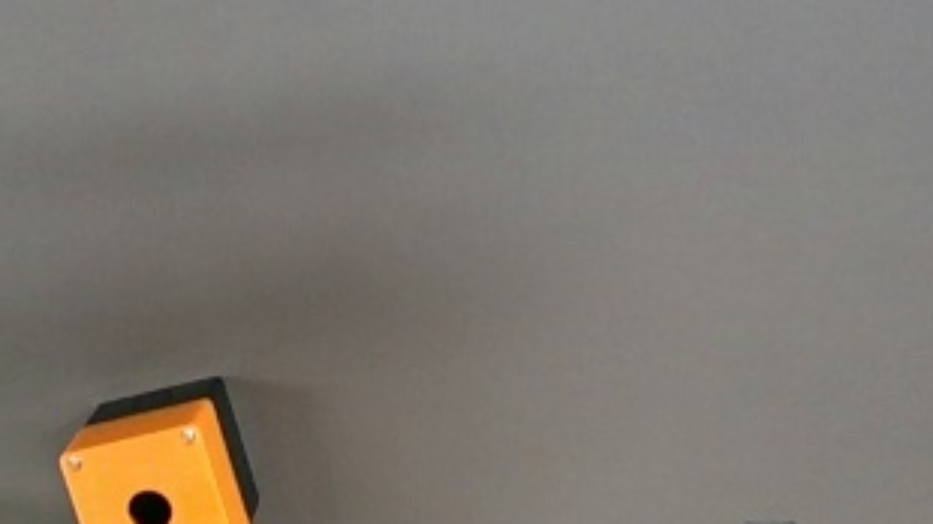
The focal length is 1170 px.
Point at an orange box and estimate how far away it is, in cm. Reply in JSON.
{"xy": [158, 474], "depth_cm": 57.5}
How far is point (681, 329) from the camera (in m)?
0.62
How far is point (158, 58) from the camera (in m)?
0.60
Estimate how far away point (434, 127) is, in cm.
60.6
